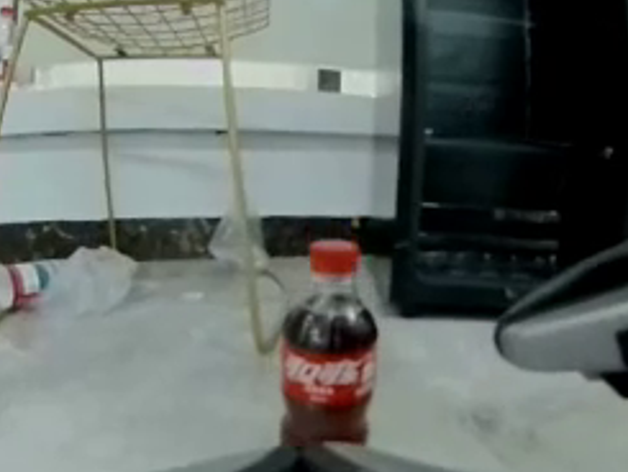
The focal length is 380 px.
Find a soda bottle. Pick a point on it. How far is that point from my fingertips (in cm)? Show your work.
Where the fingertips would meet: at (316, 428), depth ≈ 11.0 cm
Soda bottle: at (329, 337), depth ≈ 21.6 cm
Forward = object depth - fingertip depth = 21.6 - 11.0 = 10.6 cm
Right of the fingertips ≈ 1.4 cm
Down from the fingertips ≈ -0.4 cm
Straight-line distance = √(forward² + right² + down²) = √(10.6² + 1.4² + (-0.4)²) = 10.7 cm
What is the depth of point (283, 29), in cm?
101.0
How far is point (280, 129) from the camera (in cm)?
85.3
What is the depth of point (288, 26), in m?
1.011
